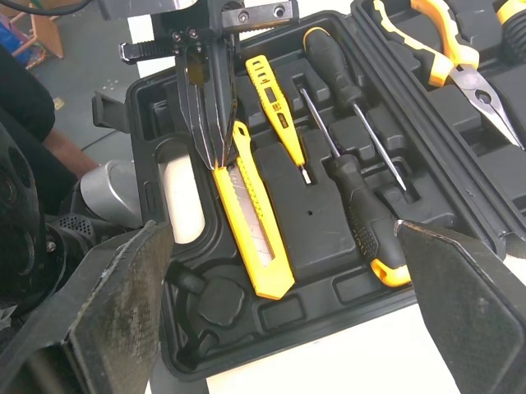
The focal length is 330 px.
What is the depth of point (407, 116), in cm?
20.8
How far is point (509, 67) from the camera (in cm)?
21.6
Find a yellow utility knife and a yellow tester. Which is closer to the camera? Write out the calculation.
Yellow utility knife: pixel (251, 239), depth ~ 19.7 cm
Yellow tester: pixel (276, 107), depth ~ 23.8 cm
Compare the depths: 19.7 < 23.8
Closer: yellow utility knife
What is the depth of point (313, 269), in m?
0.188
